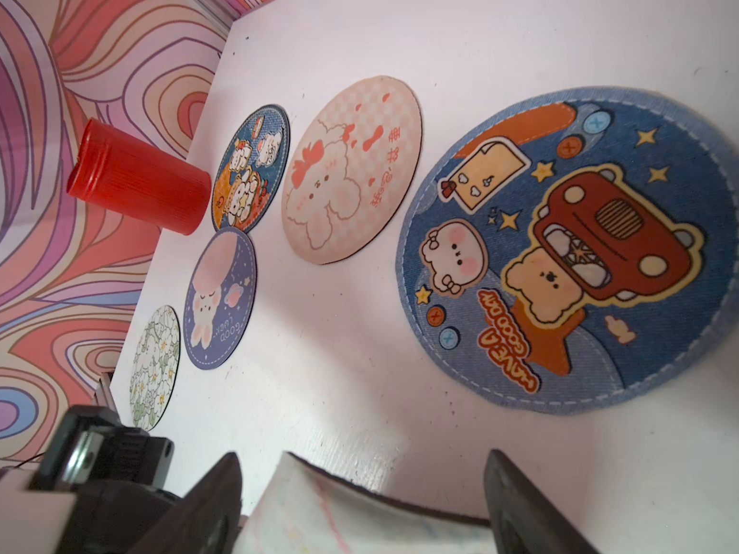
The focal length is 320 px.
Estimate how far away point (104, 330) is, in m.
0.65
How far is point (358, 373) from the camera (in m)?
0.26
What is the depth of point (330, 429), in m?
0.26
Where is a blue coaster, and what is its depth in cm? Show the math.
Location: (579, 255)
Endpoints: (504, 109), (652, 387)
Size in pixels = sqrt((652 - 504)^2 + (387 - 109)^2) = 315 px
True size ≈ 18.1 cm
Depth = focal length * true size / size in pixels = 320 * 18.1 / 315 = 18.4 cm
